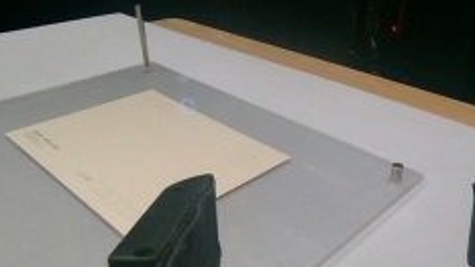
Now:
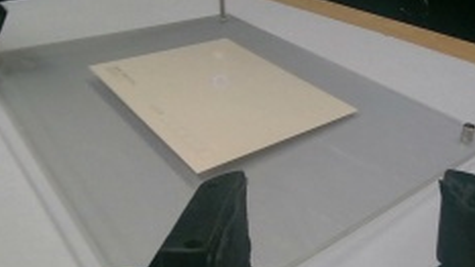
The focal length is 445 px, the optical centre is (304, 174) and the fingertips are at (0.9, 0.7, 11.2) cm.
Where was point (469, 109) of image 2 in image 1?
[401, 149]
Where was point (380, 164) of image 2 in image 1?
[312, 208]
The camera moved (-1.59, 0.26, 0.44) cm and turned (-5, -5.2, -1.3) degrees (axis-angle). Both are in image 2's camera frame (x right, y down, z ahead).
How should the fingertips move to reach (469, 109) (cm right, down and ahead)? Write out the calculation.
In image 1: (401, 149)
Lens distortion: small
With the camera's turn undone = (401, 149) rotated by (5, 5.2, 1.3) degrees = (446, 111)
Disparity in x = 446 - 469 = -23 px
Pixels from centre = 446 - 304 = 142 px
Depth = (focal length * move right - pixels from centre * move ahead) / disparity = (445 * (-1.59) - 142 * 0.44) / (-23) = (-707.55 - 62.48) / (-23) = -770.03 / (-23) = 33.5 cm
Right of the camera = (x - centre x) * depth / focal length = (469 - 304) * 33.5 / 445 = 12.4 cm
Down from the camera = (y - centre y) * depth / focal length = (109 - 174) * 33.5 / 445 = -4.9 cm
Offset = (right, down, depth) - fingertips = (12.4, -4.9, 33.5) - (0.9, 0.7, 11.2) = (11.5, -5.6, 22.3) cm
If I closed now, would that point be between the fingertips? no
